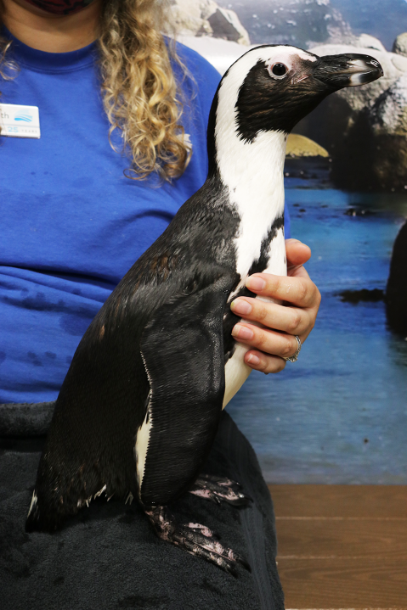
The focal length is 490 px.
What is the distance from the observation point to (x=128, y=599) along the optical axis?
1.72 ft

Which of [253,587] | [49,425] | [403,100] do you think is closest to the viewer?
[253,587]

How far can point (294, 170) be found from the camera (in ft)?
4.41

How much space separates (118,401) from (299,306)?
0.29 m

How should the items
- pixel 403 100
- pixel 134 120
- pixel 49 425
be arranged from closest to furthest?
pixel 49 425 → pixel 134 120 → pixel 403 100

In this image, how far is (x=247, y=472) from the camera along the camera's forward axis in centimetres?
88

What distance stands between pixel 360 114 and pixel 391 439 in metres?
0.90

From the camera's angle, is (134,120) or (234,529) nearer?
(234,529)

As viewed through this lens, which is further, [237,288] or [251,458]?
[251,458]

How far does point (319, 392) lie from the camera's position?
136 centimetres

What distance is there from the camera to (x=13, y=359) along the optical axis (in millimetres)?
759

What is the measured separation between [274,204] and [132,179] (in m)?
0.34

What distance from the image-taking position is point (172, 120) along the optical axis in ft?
3.04

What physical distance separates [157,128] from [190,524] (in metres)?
0.66

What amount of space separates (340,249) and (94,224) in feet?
2.53

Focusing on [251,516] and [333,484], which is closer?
[251,516]

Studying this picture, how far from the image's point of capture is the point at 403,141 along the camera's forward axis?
1321 mm

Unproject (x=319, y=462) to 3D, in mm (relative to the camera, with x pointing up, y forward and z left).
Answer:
(-445, 1383, -328)

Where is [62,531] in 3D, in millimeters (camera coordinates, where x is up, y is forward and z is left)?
(-289, 626, 180)

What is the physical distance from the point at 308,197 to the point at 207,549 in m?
1.00

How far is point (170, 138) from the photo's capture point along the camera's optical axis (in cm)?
91

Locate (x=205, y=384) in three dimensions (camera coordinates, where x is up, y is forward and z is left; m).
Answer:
(-0.09, 0.53, 0.00)

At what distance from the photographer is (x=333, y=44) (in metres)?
1.29
